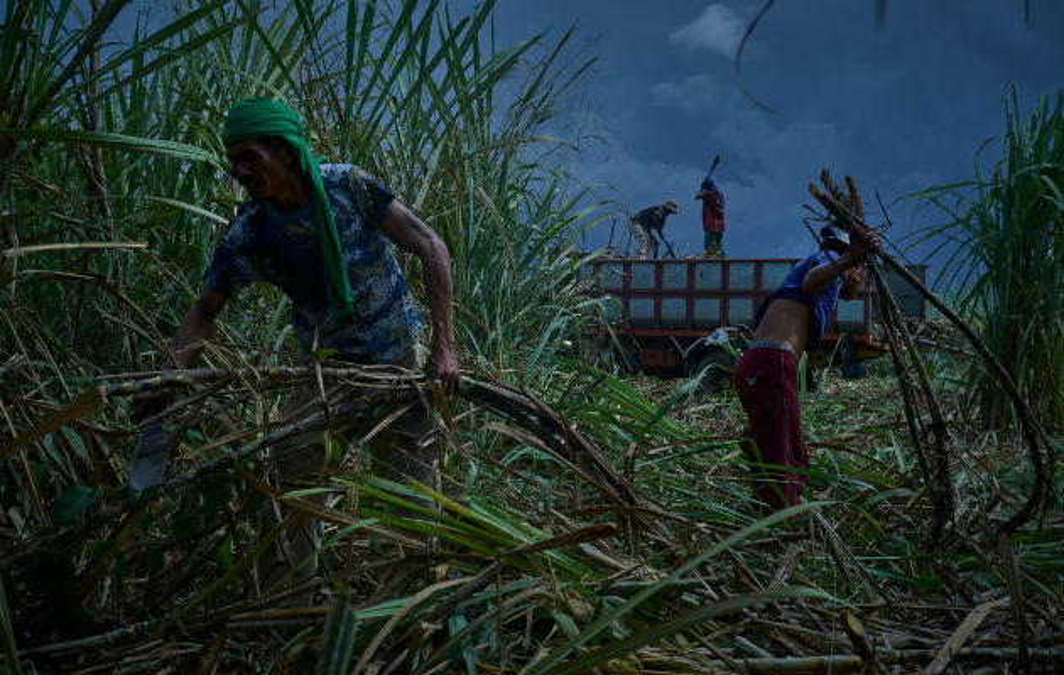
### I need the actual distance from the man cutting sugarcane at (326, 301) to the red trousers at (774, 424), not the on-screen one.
2.01 metres.

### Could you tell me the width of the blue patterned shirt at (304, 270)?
0.56 metres.

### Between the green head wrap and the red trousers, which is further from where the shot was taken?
The red trousers.

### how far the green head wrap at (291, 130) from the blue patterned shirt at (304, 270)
0.47 metres.

